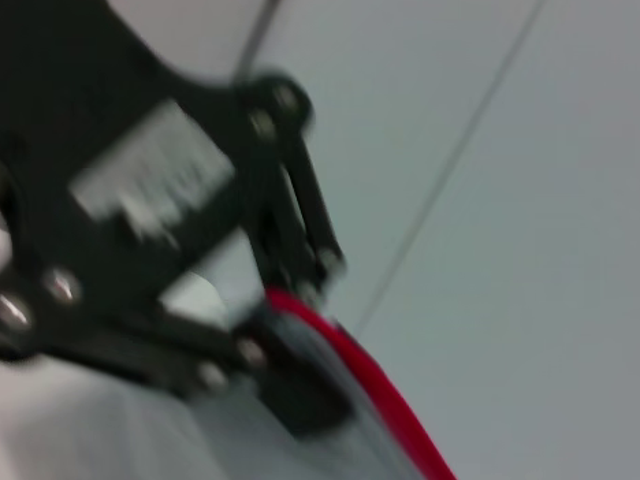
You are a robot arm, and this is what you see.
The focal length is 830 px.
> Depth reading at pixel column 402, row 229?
61.6 centimeters
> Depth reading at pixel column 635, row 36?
48.3 centimeters
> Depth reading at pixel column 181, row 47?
83.2 centimeters
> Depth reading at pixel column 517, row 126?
54.3 centimeters
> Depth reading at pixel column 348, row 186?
68.3 centimeters
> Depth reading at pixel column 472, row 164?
57.0 centimeters
